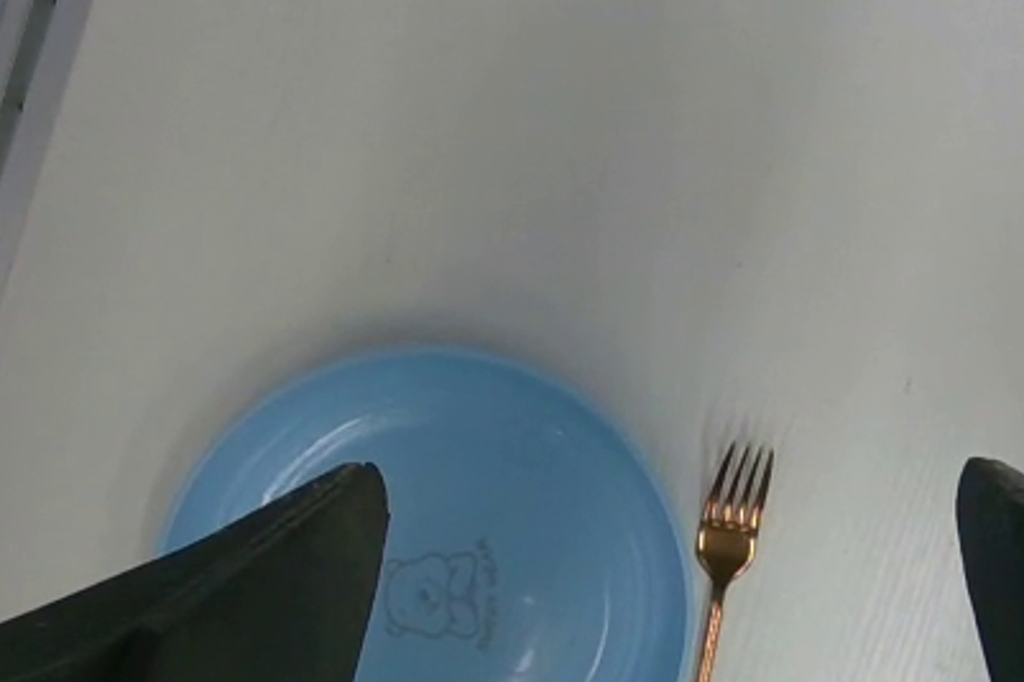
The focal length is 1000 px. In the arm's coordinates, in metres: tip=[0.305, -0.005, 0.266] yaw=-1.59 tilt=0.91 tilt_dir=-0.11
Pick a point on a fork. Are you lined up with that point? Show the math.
Fork: pixel (731, 519)
Going straight down, the gripper lands at: (603, 429)
Offset right in the image ~ 0.051 m
Offset up in the image ~ -0.037 m
Image right, in the arm's axes = (cos(yaw), sin(yaw)) = (cos(-1.59), sin(-1.59)) = (-0.019, -1.000)
Image up, in the arm's axes = (-sin(yaw), cos(yaw)) = (1.000, -0.019)
Move = offset right * image right + offset up * image up = 0.051 * (-0.019, -1.000) + (-0.037) * (1.000, -0.019) = (-0.038, -0.050) m
Target = tip + move = (0.305, -0.005) + (-0.038, -0.050) = (0.267, -0.055) m
Distance to move = sqrt((-0.038)**2 + (-0.050)**2) = 0.063 m
Lined up (within 0.02 m)? 0.063 >= 0.02, so no
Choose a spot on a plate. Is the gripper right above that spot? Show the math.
Plate: pixel (527, 642)
Going straight down, the gripper lands at: (603, 429)
Offset right in the image ~ -0.030 m
Offset up in the image ~ -0.084 m
Image right, in the arm's axes = (cos(yaw), sin(yaw)) = (cos(-1.59), sin(-1.59)) = (-0.019, -1.000)
Image up, in the arm's axes = (-sin(yaw), cos(yaw)) = (1.000, -0.019)
Move = offset right * image right + offset up * image up = -0.030 * (-0.019, -1.000) + (-0.084) * (1.000, -0.019) = (-0.083, 0.032) m
Target = tip + move = (0.305, -0.005) + (-0.083, 0.032) = (0.222, 0.027) m
Distance to move = sqrt((-0.083)**2 + 0.032**2) = 0.089 m
Lined up (within 0.02 m)? 0.089 >= 0.02, so no
